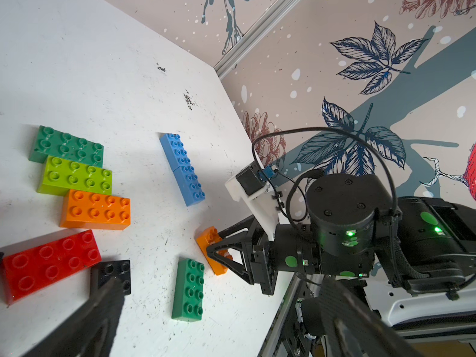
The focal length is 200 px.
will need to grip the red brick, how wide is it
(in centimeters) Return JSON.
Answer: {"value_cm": 3.1}
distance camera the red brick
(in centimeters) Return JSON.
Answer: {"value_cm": 17.0}
